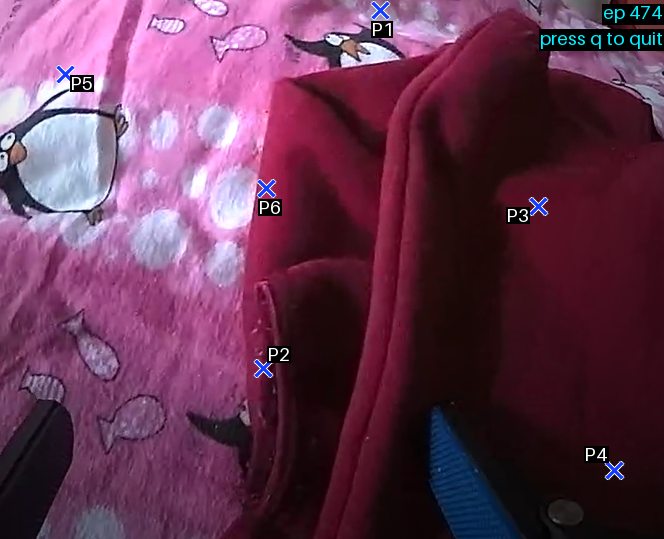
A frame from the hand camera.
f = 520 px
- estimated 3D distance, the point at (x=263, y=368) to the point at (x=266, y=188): 5 cm
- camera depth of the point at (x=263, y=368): 13 cm
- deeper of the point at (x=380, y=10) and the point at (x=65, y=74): The point at (x=380, y=10)
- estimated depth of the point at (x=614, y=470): 11 cm
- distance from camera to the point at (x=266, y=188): 14 cm
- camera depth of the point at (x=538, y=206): 15 cm
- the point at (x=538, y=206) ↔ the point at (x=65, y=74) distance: 16 cm
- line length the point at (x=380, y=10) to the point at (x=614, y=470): 20 cm
